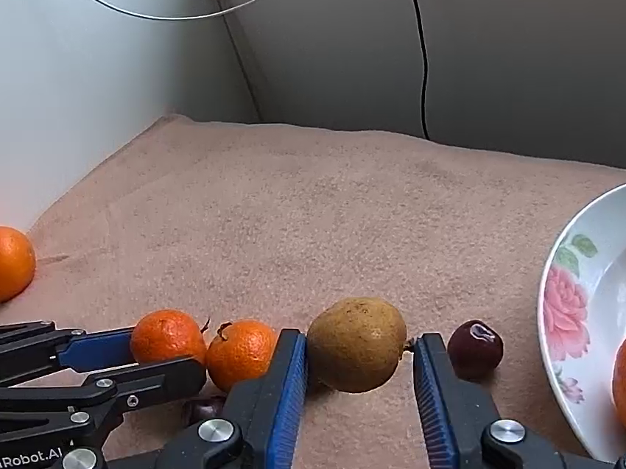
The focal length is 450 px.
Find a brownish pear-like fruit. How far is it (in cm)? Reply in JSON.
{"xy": [356, 344], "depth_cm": 11.2}
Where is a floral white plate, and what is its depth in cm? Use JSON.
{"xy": [595, 272], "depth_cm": 18.4}
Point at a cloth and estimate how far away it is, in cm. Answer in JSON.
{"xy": [426, 222], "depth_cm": 26.2}
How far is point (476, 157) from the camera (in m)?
0.299
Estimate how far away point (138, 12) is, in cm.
41.8
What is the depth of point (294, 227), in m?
0.284
